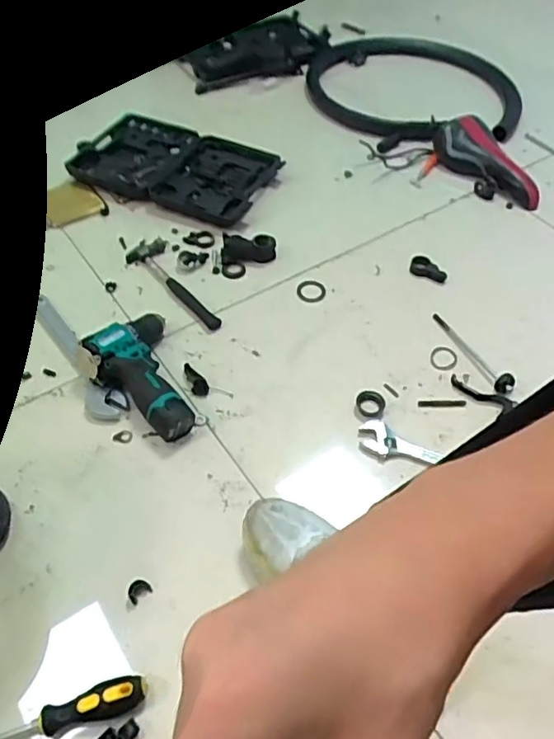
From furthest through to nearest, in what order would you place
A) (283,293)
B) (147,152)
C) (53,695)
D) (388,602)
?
(147,152)
(283,293)
(53,695)
(388,602)

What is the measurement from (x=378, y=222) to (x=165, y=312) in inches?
20.23

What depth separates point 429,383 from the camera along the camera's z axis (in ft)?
2.945

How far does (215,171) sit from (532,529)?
1039mm

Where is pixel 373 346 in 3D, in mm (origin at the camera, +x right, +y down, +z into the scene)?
(153, -36, 922)

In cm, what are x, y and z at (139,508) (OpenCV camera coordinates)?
(-17.9, 18.1, 75.9)

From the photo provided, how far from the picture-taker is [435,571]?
0.178 m

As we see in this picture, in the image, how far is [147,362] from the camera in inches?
33.59

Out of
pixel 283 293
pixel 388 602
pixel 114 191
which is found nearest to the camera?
pixel 388 602

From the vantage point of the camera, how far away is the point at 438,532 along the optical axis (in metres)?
0.186

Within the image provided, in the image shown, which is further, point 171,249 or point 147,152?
point 147,152

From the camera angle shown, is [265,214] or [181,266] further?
[265,214]

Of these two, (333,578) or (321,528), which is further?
(321,528)

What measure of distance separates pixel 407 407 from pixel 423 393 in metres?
0.039

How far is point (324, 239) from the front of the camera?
1176mm

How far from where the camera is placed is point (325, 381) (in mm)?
894

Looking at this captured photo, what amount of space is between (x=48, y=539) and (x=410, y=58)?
1.351 meters

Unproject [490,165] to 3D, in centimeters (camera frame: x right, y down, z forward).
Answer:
(42.6, -40.8, 116.4)

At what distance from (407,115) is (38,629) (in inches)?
59.05

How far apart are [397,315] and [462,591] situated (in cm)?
83.7

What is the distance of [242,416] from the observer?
84.9 centimetres

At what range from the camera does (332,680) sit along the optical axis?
162 millimetres

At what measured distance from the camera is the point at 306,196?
1199mm
